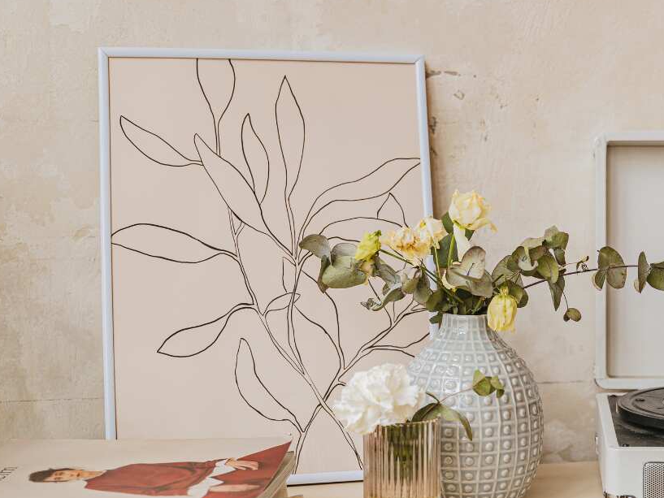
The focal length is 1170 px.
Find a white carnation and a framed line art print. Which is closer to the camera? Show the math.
White carnation: pixel (376, 399), depth ~ 98.6 cm
Framed line art print: pixel (245, 232), depth ~ 120.4 cm
Compare the depths: 98.6 < 120.4
Closer: white carnation
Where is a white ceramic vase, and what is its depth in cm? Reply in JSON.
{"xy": [489, 417], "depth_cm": 107.3}
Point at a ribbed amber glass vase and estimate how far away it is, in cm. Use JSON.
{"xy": [403, 482], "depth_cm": 101.7}
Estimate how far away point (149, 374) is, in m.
1.177
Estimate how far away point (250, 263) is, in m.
1.203
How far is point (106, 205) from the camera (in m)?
1.179
